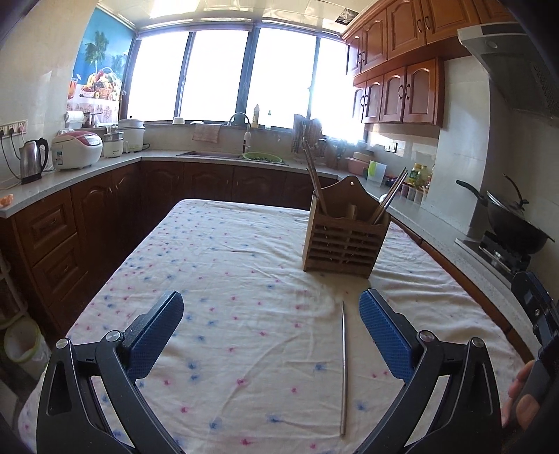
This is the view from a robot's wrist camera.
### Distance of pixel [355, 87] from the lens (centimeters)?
162.5

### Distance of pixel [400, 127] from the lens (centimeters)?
119.9

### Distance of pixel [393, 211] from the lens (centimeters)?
77.6

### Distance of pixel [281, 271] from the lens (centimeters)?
38.9

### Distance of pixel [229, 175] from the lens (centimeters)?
140.5

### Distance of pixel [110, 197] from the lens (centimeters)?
101.8

